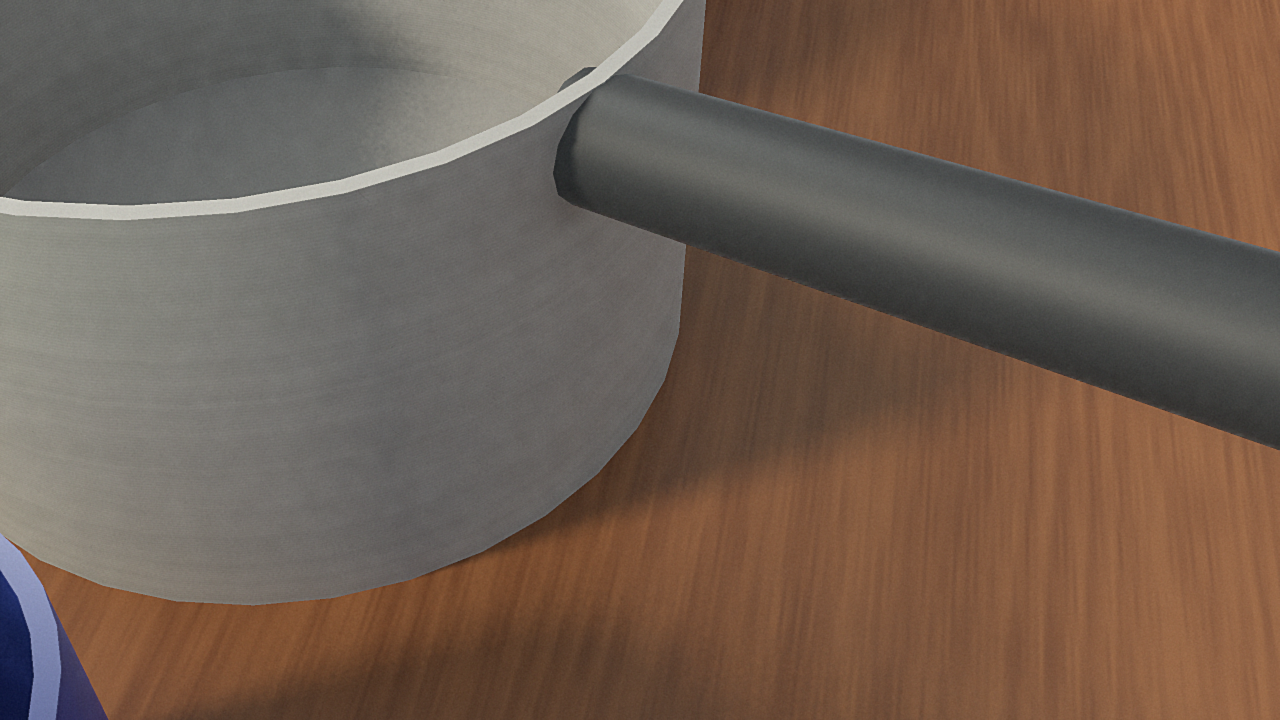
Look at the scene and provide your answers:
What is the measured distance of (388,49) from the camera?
0.372 m

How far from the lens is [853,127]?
0.368m

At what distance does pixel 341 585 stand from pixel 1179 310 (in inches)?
6.29

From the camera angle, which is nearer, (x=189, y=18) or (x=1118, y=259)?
(x=1118, y=259)

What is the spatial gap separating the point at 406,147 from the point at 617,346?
0.110 metres

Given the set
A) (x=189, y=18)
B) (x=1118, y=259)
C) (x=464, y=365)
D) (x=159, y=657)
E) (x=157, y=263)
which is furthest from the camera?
(x=189, y=18)

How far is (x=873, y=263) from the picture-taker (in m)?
0.191

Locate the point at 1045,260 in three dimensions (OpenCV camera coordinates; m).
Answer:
(0.049, -0.012, 0.177)

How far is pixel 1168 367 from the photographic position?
0.170 m

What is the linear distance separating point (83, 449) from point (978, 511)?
163 mm

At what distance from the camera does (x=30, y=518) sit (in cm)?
26.2

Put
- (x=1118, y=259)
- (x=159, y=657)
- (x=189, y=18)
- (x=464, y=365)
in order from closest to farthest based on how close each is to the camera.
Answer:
(x=1118, y=259) < (x=464, y=365) < (x=159, y=657) < (x=189, y=18)

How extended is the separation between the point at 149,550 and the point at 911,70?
230 millimetres

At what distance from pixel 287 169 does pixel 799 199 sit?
18.6 centimetres

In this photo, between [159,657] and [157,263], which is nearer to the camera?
[157,263]

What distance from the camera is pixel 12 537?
275mm

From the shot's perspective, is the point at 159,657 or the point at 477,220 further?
the point at 159,657

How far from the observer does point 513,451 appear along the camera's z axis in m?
0.262

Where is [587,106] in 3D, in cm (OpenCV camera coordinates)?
(-0.8, -3.8, 21.8)

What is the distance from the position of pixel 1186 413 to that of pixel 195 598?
17.7 cm

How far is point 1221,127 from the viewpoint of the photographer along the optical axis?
14.56 inches

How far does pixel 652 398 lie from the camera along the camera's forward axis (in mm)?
303

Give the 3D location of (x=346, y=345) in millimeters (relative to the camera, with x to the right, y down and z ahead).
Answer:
(-45, -2, 223)
